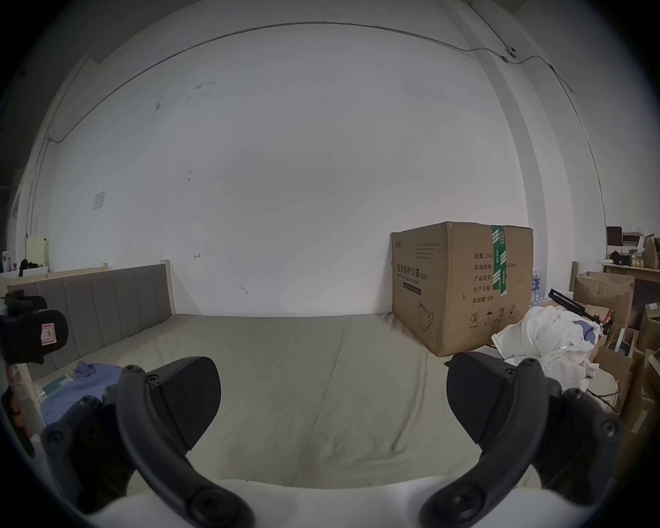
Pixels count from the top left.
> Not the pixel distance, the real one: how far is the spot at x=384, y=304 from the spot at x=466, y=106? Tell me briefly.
Best guess: 176.0 centimetres.
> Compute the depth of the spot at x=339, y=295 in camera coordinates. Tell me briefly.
It's 122.4 centimetres away.
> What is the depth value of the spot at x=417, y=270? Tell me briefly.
Estimated at 86.7 centimetres.
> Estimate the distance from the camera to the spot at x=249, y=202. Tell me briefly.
The depth is 116.4 centimetres.
